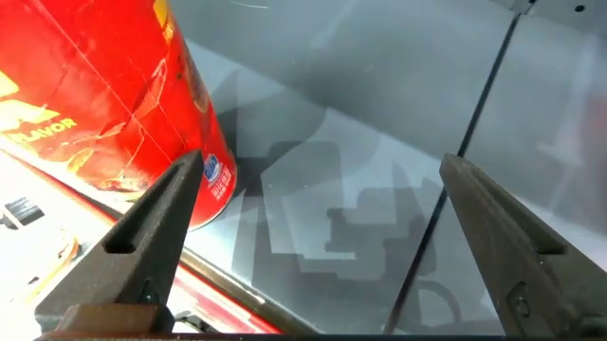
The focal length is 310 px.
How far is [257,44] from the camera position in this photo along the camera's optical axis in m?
0.24

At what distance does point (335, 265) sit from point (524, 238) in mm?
115

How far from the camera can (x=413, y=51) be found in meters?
0.24

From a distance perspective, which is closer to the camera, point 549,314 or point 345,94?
point 549,314

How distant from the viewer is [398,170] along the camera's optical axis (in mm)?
202

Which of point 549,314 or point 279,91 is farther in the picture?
point 279,91

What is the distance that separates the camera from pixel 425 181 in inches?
7.81

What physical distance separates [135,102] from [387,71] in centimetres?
19.2

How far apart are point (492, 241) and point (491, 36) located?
0.23 m

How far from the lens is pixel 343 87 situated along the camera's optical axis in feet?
0.75

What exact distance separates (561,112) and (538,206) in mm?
77

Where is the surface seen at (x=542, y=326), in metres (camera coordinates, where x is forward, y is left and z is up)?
(0.069, -0.054, -0.035)

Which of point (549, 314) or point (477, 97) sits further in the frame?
point (477, 97)

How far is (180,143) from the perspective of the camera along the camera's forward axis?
0.12 m

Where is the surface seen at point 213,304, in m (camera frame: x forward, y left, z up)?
(0.178, 0.051, -0.078)

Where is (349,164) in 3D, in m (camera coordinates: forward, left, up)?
(0.204, -0.031, 0.004)

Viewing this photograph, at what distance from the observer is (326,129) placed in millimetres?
214

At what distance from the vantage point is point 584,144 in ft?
0.68

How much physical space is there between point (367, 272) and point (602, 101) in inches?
8.30

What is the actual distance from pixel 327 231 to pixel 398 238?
0.140 feet

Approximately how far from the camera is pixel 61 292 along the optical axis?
0.208 feet
